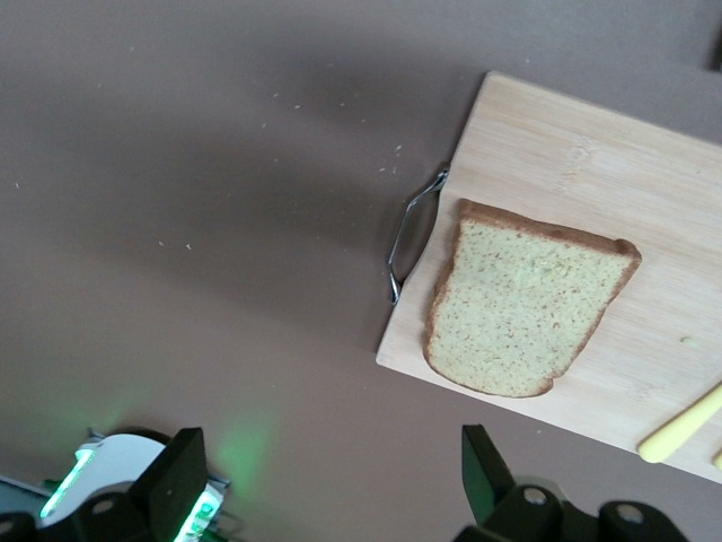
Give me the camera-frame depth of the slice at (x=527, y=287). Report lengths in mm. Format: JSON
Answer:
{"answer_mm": 291}
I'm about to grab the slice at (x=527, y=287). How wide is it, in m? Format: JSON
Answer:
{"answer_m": 0.110}
